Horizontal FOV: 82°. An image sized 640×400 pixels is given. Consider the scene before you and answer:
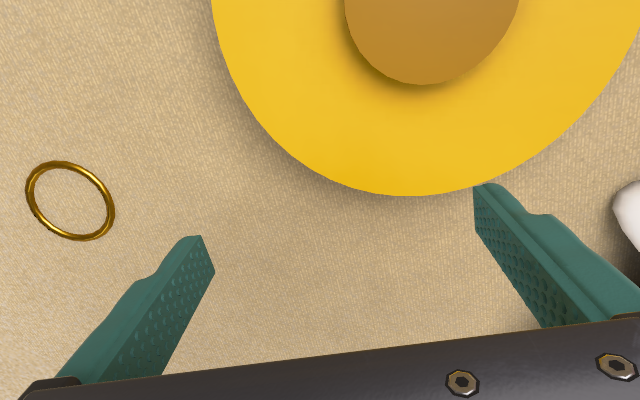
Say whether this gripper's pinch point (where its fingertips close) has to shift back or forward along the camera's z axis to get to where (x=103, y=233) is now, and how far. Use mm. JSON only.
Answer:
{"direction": "forward", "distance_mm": 174}

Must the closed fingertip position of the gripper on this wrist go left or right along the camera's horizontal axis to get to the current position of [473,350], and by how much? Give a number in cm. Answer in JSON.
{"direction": "right", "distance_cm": 1.8}

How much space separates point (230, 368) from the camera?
0.216 feet

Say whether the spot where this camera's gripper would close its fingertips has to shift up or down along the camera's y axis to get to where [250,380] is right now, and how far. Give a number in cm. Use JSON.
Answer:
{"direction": "down", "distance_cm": 1.7}

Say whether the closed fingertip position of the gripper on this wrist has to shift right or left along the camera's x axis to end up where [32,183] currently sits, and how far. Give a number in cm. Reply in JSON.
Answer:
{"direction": "left", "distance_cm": 24.8}

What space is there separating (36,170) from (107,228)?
0.233 ft

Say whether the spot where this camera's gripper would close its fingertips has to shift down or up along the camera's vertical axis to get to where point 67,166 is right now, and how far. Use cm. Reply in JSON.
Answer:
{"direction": "up", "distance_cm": 4.1}

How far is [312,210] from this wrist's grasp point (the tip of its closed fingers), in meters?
0.158

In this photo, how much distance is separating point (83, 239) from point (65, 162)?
72 mm

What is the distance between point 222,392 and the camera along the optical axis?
0.202ft

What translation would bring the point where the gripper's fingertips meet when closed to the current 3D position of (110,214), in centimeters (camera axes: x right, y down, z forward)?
(-18.7, -0.1, 16.5)

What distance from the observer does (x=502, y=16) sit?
0.190 m

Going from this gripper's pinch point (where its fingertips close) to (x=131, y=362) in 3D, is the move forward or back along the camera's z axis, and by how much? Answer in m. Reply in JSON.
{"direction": "back", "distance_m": 0.050}

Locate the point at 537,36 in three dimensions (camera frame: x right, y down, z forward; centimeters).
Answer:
(12.3, -9.2, 20.7)

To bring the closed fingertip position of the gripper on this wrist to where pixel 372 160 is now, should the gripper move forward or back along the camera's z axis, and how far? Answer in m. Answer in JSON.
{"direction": "forward", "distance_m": 0.090}

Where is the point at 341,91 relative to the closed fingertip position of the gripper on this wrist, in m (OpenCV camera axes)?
(0.007, -0.080, 0.073)

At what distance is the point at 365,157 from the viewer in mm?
241

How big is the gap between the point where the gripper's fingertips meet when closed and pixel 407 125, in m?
0.111

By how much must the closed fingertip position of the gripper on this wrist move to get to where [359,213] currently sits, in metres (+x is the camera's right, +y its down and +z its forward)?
(0.027, -0.002, 0.156)

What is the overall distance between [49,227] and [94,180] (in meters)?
0.070
